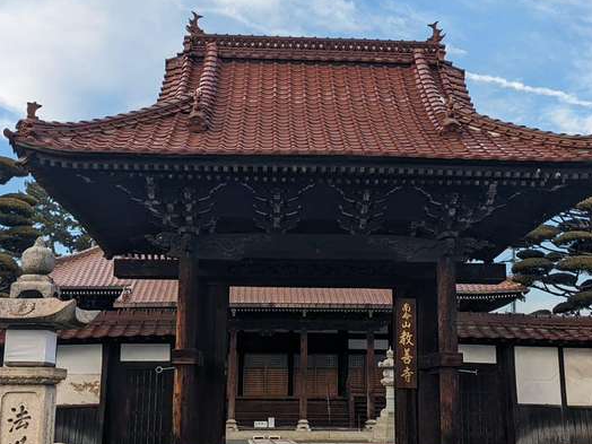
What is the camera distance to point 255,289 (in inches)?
1100

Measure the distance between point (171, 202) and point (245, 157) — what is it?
5.43 feet

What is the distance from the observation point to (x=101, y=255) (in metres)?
26.8

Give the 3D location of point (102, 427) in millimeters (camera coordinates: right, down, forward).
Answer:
(-3627, 3853, 13710)

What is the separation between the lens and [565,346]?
14.4m

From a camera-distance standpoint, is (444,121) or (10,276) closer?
(444,121)

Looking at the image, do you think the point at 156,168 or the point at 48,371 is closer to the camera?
the point at 48,371

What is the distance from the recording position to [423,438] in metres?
12.9

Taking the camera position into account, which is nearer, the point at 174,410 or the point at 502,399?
the point at 174,410

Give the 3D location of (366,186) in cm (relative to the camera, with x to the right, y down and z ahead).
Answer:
(115, -57, 1178)

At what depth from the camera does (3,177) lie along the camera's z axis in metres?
27.1

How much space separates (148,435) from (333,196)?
5856 mm

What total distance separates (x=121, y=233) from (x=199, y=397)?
145 inches

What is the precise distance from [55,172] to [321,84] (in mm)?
6063

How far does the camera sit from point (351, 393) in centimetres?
3030

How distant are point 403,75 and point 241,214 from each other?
17.9 ft

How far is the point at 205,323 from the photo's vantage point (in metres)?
13.6

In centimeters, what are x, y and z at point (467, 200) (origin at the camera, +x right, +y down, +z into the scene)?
(289, -36, 1221)

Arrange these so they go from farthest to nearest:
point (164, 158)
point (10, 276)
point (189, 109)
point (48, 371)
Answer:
1. point (10, 276)
2. point (189, 109)
3. point (164, 158)
4. point (48, 371)

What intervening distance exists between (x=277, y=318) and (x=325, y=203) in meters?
16.1

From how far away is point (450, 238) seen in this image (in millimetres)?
12446

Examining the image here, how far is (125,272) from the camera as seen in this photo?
13.3 m

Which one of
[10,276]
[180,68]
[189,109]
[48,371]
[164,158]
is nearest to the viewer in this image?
[48,371]
